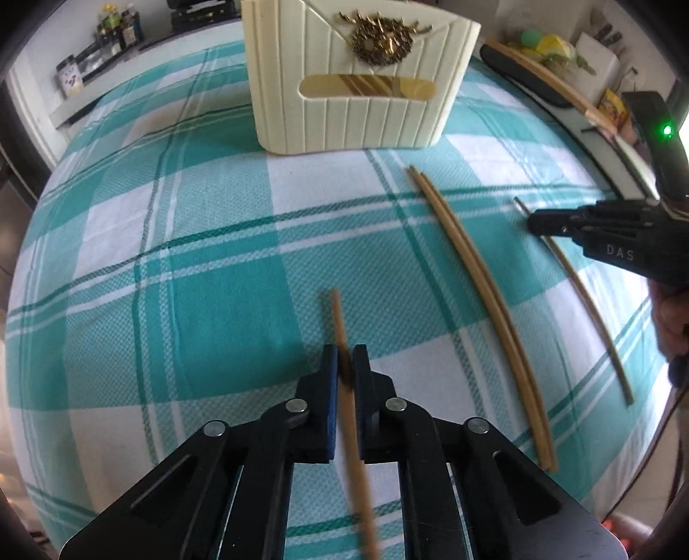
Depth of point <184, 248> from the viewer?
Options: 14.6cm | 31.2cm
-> 14.6cm
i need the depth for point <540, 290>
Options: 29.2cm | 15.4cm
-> 15.4cm
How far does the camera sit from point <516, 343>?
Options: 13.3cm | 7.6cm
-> 13.3cm
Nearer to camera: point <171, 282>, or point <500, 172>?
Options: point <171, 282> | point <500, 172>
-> point <171, 282>
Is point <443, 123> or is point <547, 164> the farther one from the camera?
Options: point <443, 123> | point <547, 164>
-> point <547, 164>
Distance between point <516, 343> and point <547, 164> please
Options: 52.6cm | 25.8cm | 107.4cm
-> 25.8cm
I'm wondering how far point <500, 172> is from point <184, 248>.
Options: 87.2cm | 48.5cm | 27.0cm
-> 27.0cm
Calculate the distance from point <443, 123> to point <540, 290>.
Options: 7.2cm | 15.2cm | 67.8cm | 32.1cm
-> 15.2cm
